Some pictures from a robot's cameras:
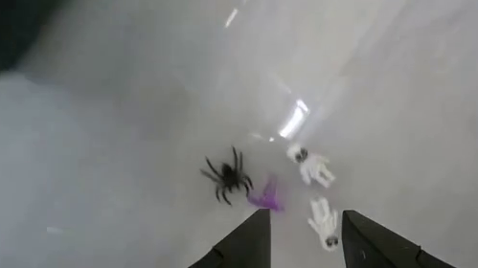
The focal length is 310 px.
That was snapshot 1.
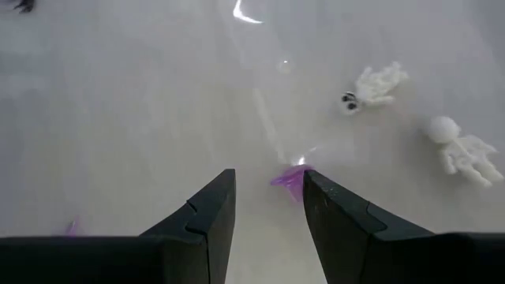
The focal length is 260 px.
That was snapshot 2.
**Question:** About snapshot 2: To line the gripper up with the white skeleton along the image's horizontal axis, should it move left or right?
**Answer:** right

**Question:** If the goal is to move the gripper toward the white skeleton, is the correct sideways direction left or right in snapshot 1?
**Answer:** right

